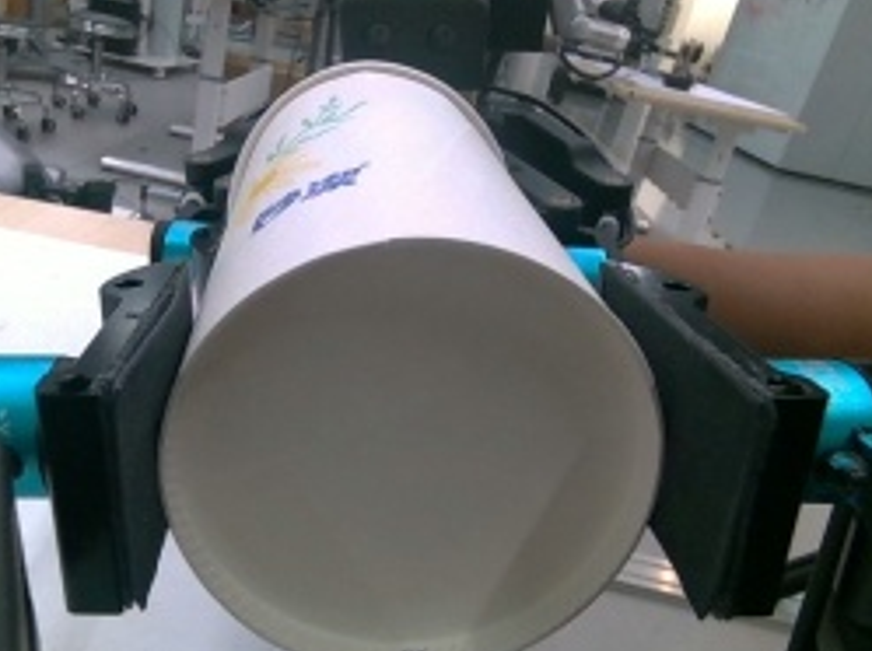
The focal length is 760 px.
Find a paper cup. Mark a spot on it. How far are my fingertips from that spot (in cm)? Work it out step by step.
Where the fingertips would meet: at (390, 360), depth ≈ 11.4 cm
Paper cup: at (411, 442), depth ≈ 8.1 cm
Forward = object depth - fingertip depth = 8.1 - 11.4 = -3.3 cm
Right of the fingertips ≈ -0.1 cm
Down from the fingertips ≈ 0.7 cm
Straight-line distance = √(forward² + right² + down²) = √((-3.3)² + (-0.1)² + 0.7²) = 3.4 cm
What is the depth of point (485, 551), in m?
0.084
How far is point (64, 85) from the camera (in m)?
3.595
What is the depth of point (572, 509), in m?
0.083
